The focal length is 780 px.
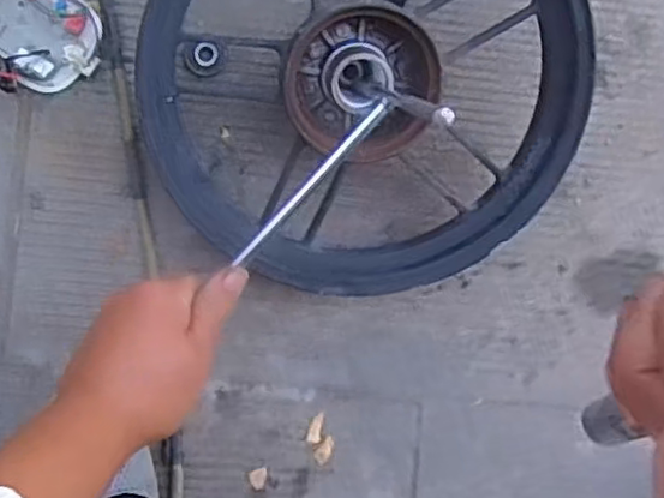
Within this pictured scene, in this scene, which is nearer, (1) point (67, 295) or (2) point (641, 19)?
(1) point (67, 295)

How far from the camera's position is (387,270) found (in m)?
0.513

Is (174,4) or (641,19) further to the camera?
(641,19)

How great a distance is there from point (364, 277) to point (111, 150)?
0.190 meters

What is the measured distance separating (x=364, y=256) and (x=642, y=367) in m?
0.263

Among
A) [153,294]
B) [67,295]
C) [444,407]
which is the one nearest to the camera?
[153,294]

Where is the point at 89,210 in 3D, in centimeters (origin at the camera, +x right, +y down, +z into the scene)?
(-16.6, -2.6, 51.4)

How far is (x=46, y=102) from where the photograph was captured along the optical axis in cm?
50.7

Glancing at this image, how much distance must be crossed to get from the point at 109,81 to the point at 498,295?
12.38 inches

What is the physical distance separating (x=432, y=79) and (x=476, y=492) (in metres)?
0.296

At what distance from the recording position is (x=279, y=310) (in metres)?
0.548

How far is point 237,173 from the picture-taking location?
53.8 centimetres

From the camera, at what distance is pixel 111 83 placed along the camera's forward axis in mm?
513

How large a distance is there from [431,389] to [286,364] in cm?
10.4

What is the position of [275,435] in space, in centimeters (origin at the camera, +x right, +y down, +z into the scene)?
(-4.1, 12.8, 55.1)

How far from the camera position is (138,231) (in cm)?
52.1

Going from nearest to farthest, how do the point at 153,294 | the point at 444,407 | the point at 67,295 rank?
the point at 153,294 → the point at 67,295 → the point at 444,407

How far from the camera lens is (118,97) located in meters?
0.514

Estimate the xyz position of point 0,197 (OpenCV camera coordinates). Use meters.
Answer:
(-0.224, -0.035, 0.502)

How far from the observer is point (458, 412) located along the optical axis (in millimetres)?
577

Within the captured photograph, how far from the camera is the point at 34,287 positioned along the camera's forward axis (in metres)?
0.510

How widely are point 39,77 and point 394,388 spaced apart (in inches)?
12.82
